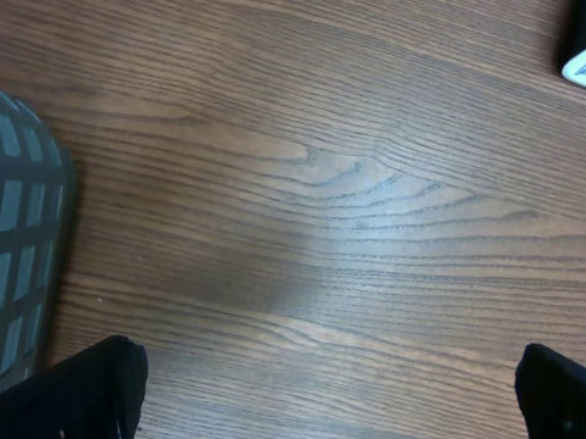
Seen from the camera, pixel [244, 393] lies at a depth of 28.8cm.
From the lens, pixel [237, 159] is about 28.1cm away.
The segment joining pixel [252, 134] and pixel [237, 159] has a length of 2.0cm.
From the look of it, pixel [252, 134] is 28.0cm from the camera.
The Euclidean distance from pixel [545, 168] to pixel [499, 385] measures 17.4cm.
The estimated depth of pixel [545, 168] from the camera is 29.2cm.
Pixel [249, 393] sits 28.8cm from the camera.
